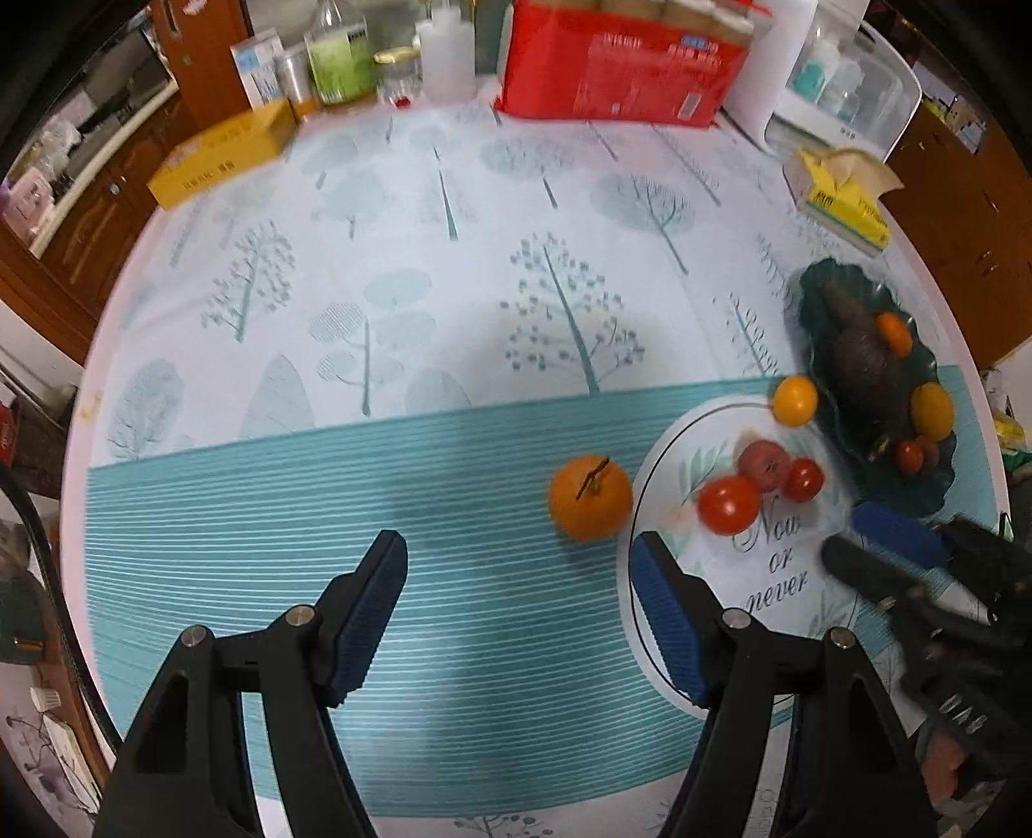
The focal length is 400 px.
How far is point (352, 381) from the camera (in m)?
0.213
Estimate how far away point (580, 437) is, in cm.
20.9
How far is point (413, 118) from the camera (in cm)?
31.9
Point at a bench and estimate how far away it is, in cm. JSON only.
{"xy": [451, 644], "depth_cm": 17.3}
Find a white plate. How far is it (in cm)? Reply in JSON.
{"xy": [774, 619], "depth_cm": 17.9}
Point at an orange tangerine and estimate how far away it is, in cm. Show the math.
Location: (591, 496)
Opposite edges: (546, 503), (632, 492)
Size in pixels = sqrt((632 - 546)^2 + (503 - 492)^2) = 87 px
True size: about 3.9 cm
Depth = focal length * true size / size in pixels = 400 * 3.9 / 87 = 17.9 cm
